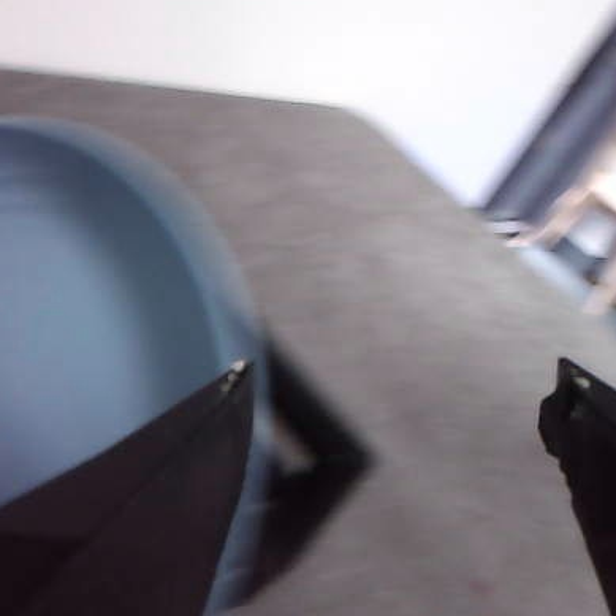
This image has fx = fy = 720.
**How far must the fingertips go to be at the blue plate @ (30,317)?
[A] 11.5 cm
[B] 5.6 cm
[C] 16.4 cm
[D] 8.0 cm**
[C]

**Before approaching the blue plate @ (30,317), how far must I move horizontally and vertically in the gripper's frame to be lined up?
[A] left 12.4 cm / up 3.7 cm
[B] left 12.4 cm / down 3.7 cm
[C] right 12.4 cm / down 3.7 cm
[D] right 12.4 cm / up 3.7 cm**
[B]

